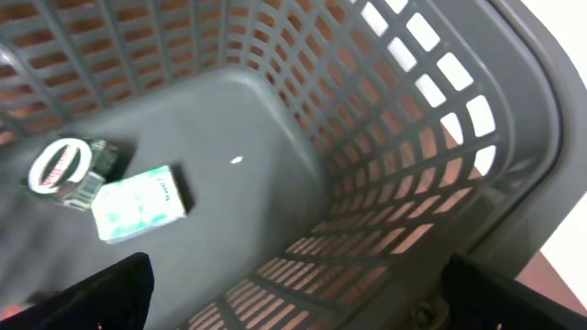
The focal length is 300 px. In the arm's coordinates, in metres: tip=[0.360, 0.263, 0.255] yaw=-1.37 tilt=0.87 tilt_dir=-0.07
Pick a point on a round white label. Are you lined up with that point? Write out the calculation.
Round white label: pixel (63, 170)
Going straight down, the gripper lands at: (226, 277)
Error right in the image ≈ -0.146 m
Error up in the image ≈ 0.083 m
Image right, in the arm's axes = (cos(yaw), sin(yaw)) = (cos(-1.37), sin(-1.37)) = (0.199, -0.980)
Image up, in the arm's axes = (-sin(yaw), cos(yaw)) = (0.980, 0.199)
Move = error right × image right + error up × image up = -0.146 × (0.199, -0.980) + 0.083 × (0.980, 0.199) = (0.052, 0.160) m
Goal = tip + move = (0.360, 0.263) + (0.052, 0.160) = (0.412, 0.423) m
Distance to move = √(0.052² + 0.160²) = 0.168 m
Lined up (within 0.02 m)? 0.168 ≥ 0.02, so no
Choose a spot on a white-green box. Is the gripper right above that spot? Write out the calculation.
White-green box: pixel (140, 203)
Going straight down, the gripper lands at: (226, 277)
Error right in the image ≈ -0.084 m
Error up in the image ≈ 0.061 m
Image right, in the arm's axes = (cos(yaw), sin(yaw)) = (cos(-1.37), sin(-1.37)) = (0.199, -0.980)
Image up, in the arm's axes = (-sin(yaw), cos(yaw)) = (0.980, 0.199)
Move = error right × image right + error up × image up = -0.084 × (0.199, -0.980) + 0.061 × (0.980, 0.199) = (0.043, 0.094) m
Goal = tip + move = (0.360, 0.263) + (0.043, 0.094) = (0.403, 0.357) m
Distance to move = √(0.043² + 0.094²) = 0.103 m
Lined up (within 0.02 m)? 0.103 ≥ 0.02, so no
